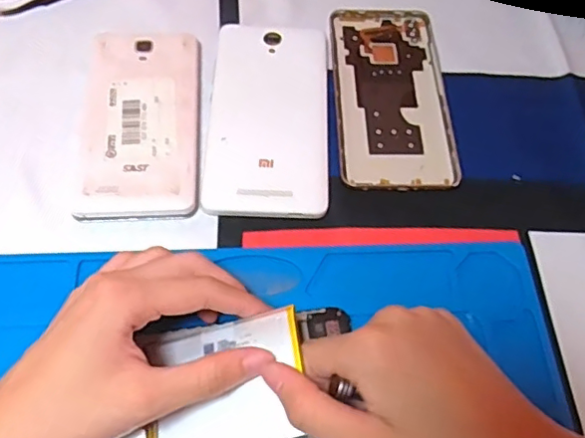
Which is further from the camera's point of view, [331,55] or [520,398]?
[331,55]

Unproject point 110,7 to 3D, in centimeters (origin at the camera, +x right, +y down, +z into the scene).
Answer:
(-13.1, -15.2, 41.0)

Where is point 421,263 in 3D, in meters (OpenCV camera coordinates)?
(0.073, 0.025, 0.324)

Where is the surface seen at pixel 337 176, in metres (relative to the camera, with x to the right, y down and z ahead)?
(0.028, -0.026, 0.350)

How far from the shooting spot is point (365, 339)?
0.755 ft

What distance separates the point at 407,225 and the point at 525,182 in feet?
0.279

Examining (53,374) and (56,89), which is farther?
(56,89)

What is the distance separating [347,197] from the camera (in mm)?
344

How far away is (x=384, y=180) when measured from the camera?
1.157ft

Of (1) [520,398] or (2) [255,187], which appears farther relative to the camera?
(2) [255,187]

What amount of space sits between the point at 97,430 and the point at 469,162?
0.264 meters

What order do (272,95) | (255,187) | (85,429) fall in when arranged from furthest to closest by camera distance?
(272,95) → (255,187) → (85,429)

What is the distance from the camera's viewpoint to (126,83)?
1.208 feet

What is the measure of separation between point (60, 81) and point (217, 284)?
197 mm

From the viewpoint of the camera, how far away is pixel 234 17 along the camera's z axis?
0.416 m

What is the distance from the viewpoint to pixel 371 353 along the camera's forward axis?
0.227m

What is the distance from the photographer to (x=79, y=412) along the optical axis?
0.755ft

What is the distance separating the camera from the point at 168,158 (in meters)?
0.343

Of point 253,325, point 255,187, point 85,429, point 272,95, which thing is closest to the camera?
point 85,429

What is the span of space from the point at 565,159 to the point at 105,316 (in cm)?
29.6

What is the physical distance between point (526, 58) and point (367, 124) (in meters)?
0.135

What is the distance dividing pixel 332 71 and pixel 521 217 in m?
0.157

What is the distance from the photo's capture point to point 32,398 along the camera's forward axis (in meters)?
0.233
